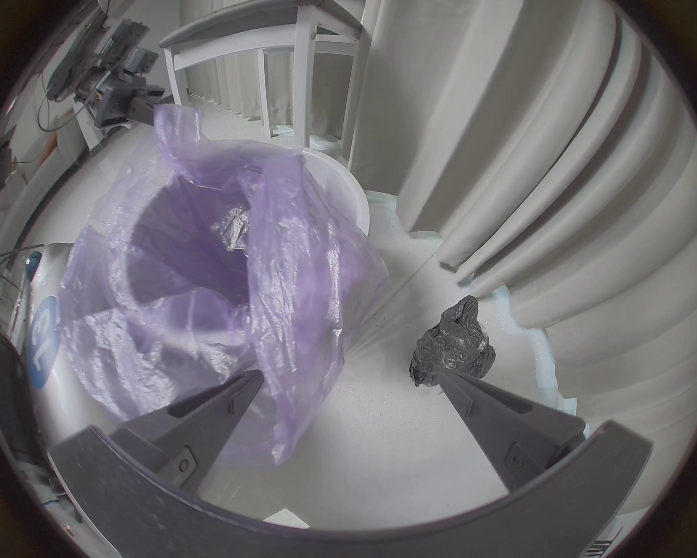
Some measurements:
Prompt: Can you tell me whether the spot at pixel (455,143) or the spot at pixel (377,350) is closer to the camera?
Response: spot at pixel (455,143)

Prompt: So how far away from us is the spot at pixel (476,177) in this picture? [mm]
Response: 294

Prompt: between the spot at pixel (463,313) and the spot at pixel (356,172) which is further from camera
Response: spot at pixel (356,172)

